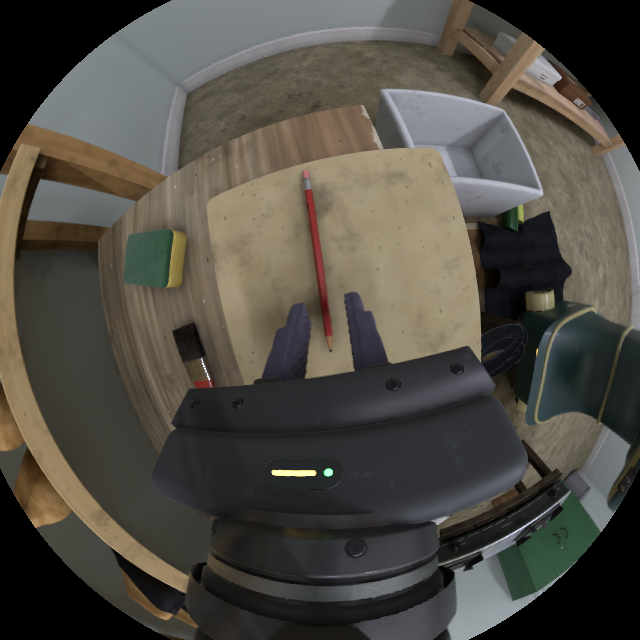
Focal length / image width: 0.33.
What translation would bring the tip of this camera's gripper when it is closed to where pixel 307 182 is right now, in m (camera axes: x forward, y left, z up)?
(0.014, 0.016, 0.118)

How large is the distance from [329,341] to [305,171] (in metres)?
0.161

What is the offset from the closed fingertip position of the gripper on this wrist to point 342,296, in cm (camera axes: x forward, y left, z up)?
(3.5, -1.5, 1.3)

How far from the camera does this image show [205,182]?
18.9cm

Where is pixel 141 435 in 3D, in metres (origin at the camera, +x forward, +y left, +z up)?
(0.373, 0.489, -0.316)

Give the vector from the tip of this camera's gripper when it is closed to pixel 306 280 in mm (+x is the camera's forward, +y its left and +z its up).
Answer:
(37, 17, 28)

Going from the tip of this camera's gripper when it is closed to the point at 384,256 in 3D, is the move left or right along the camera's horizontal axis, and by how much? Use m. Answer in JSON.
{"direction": "right", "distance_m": 0.052}

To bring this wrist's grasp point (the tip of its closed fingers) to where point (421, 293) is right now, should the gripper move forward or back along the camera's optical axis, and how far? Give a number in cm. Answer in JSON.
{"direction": "forward", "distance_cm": 2.5}

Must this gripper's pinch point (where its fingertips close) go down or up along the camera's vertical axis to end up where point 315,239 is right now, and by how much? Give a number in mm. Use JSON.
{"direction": "up", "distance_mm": 62}

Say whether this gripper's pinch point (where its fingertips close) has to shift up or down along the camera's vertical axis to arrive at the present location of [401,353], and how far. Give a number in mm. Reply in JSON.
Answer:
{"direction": "down", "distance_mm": 39}

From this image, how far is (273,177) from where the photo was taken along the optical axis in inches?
6.92

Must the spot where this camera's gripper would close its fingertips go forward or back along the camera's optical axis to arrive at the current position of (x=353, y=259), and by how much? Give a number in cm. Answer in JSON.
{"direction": "forward", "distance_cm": 2.9}

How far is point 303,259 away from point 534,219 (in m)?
0.984

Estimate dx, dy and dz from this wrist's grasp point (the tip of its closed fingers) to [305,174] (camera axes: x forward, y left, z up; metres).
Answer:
(0.013, 0.018, 0.127)

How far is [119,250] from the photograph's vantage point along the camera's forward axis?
22.2cm

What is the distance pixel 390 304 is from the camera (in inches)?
7.22

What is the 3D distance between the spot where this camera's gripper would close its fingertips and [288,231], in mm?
88

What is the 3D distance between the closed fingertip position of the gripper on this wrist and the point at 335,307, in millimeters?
39

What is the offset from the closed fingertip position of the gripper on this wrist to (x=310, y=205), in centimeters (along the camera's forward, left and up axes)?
(1.8, 1.3, 9.4)
